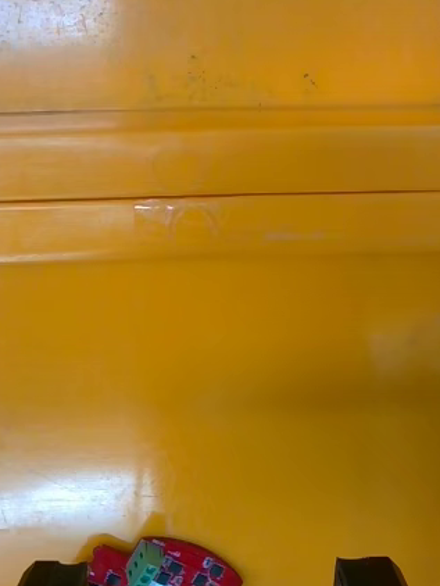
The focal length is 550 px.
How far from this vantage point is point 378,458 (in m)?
0.235

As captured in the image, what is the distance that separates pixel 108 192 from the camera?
0.130m

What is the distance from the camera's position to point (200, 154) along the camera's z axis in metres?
0.129

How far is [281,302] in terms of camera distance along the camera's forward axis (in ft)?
0.688

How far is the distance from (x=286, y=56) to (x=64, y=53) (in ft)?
0.237

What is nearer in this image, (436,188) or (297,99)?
(436,188)

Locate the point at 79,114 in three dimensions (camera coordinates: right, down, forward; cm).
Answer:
(-4.7, -5.9, 18.5)

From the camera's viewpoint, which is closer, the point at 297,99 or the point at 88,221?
the point at 88,221

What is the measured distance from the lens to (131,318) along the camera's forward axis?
20.8 cm

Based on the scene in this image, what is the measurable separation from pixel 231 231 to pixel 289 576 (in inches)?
7.65

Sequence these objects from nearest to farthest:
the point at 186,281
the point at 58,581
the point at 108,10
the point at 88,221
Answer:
the point at 58,581
the point at 88,221
the point at 108,10
the point at 186,281

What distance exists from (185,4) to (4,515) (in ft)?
0.704

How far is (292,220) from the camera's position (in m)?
0.134

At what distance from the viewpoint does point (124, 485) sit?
0.760ft

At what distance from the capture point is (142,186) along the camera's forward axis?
0.130 m

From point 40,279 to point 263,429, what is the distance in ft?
0.353

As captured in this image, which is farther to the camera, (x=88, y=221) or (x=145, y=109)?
(x=145, y=109)

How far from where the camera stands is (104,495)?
9.16 inches

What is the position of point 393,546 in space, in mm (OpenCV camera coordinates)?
(82, 120, 251)

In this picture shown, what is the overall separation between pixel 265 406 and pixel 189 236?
0.365 ft

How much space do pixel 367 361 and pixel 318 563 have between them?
0.106 m

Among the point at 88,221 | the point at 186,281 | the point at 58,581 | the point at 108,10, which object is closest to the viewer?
the point at 58,581

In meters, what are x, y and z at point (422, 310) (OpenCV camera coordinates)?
(0.080, 0.007, 0.214)
